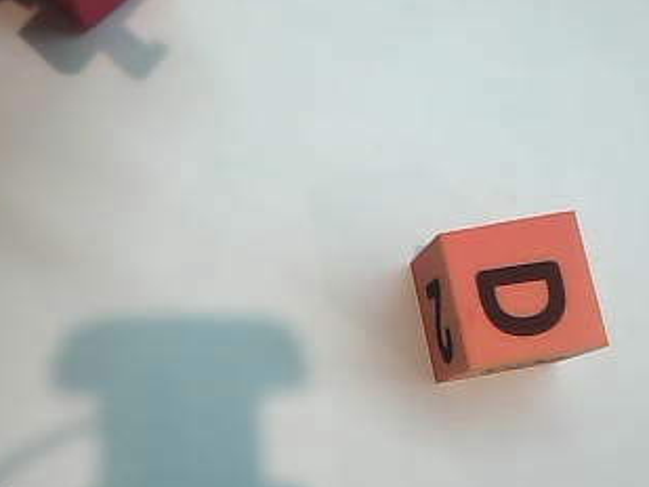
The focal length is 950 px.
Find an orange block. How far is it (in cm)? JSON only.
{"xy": [507, 294], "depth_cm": 33.7}
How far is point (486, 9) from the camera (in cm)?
41.5
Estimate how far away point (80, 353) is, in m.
0.37
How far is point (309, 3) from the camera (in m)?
0.41
